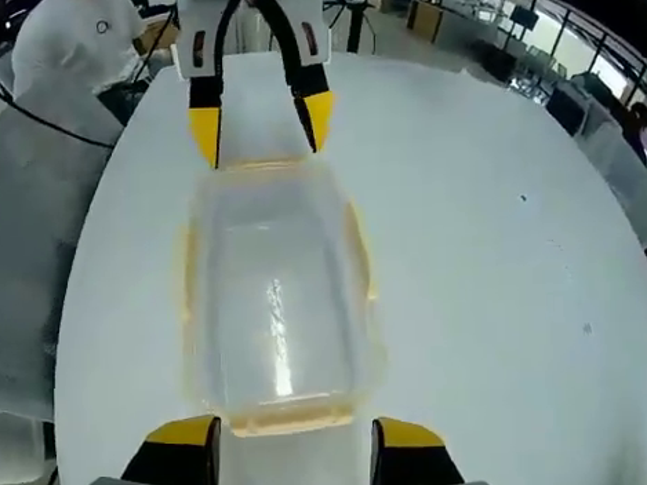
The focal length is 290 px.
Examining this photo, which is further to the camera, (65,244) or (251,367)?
(65,244)

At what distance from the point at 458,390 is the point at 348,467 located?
0.358 feet

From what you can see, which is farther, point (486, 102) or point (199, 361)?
point (486, 102)

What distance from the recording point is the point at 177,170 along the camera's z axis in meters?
0.305

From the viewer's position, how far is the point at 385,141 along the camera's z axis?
1.213 feet

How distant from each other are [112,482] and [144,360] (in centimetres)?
17.9

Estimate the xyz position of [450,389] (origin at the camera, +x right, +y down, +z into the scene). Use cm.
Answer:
(10.8, 11.5, 20.0)

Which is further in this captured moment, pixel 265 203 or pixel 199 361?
pixel 265 203

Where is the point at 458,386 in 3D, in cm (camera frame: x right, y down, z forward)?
(11.6, 11.5, 20.1)

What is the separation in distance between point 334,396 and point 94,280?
0.802 feet

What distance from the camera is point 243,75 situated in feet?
1.532

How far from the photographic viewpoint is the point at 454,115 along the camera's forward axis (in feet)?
1.506

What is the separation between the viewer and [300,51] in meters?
0.171

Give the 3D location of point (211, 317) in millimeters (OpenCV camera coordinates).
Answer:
(-88, 59, 213)

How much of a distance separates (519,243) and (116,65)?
1.005 meters

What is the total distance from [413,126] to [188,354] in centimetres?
41.7

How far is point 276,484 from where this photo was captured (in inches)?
5.80

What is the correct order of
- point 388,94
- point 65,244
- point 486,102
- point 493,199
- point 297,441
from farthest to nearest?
1. point 486,102
2. point 388,94
3. point 493,199
4. point 65,244
5. point 297,441

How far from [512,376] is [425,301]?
0.387 feet

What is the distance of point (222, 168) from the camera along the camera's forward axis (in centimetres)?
30.9

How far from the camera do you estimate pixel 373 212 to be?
11.50 inches

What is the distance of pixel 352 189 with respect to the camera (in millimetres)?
308

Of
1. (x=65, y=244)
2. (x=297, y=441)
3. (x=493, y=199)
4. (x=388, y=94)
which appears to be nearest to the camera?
(x=297, y=441)
